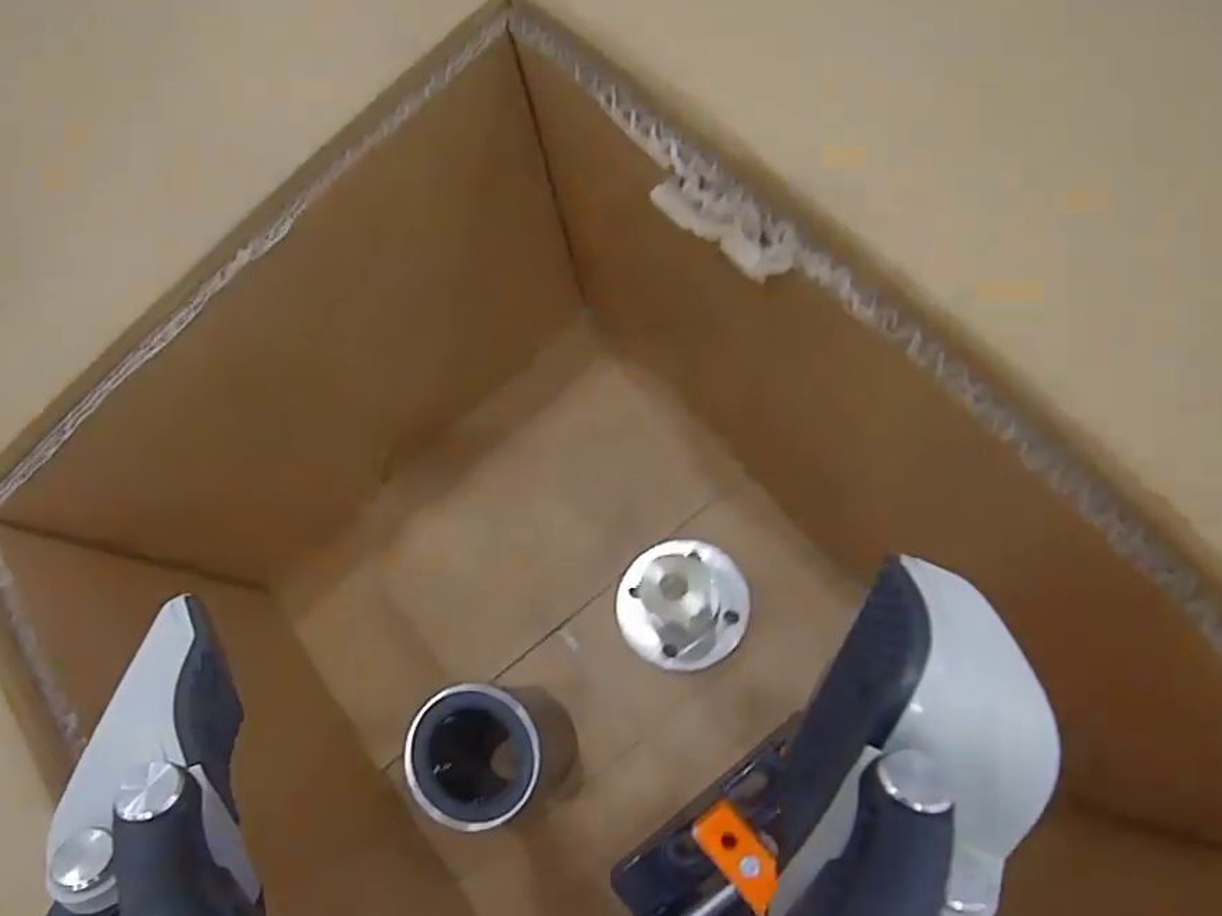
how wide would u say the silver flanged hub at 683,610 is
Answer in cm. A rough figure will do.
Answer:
6 centimetres
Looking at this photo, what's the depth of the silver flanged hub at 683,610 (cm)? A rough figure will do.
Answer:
29 centimetres
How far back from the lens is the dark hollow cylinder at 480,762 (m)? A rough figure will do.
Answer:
0.26 metres
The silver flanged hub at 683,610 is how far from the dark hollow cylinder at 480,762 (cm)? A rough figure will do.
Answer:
10 centimetres
